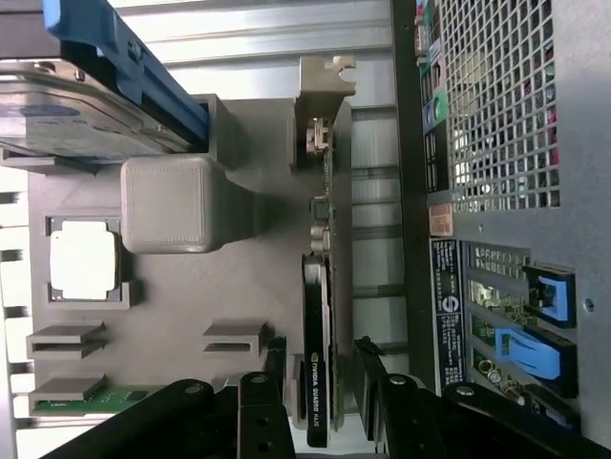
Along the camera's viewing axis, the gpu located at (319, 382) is 175 millimetres out.
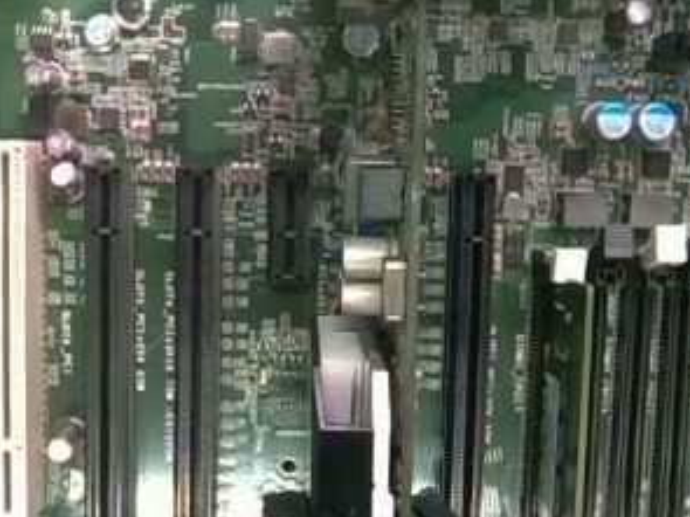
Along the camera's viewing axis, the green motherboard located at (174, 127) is 210 millimetres out.
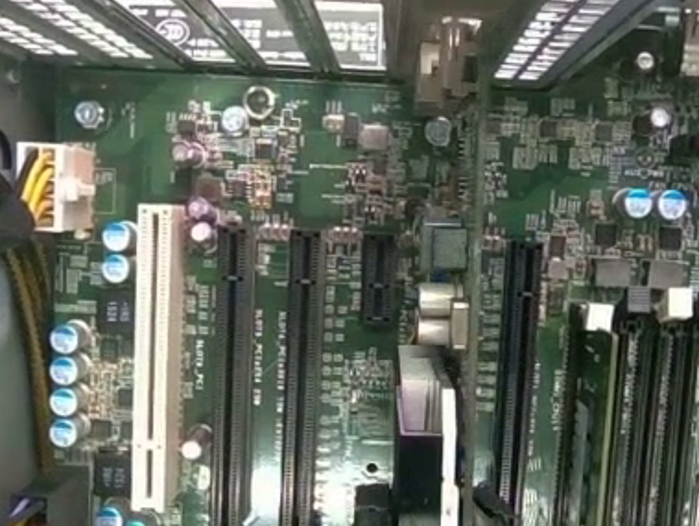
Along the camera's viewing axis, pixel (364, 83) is 210 millimetres out.
